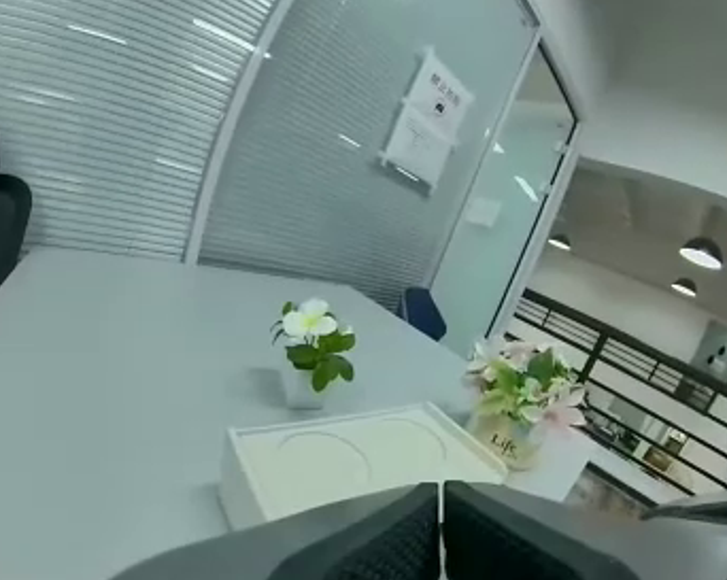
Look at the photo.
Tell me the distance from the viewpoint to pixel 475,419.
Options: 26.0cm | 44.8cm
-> 44.8cm
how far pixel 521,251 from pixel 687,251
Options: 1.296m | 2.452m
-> 2.452m
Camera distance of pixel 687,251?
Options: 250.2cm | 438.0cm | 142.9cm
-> 250.2cm
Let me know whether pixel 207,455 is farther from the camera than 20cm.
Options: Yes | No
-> Yes
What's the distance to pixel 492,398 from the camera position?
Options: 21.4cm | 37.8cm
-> 37.8cm
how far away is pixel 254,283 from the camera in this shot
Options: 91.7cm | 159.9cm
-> 91.7cm
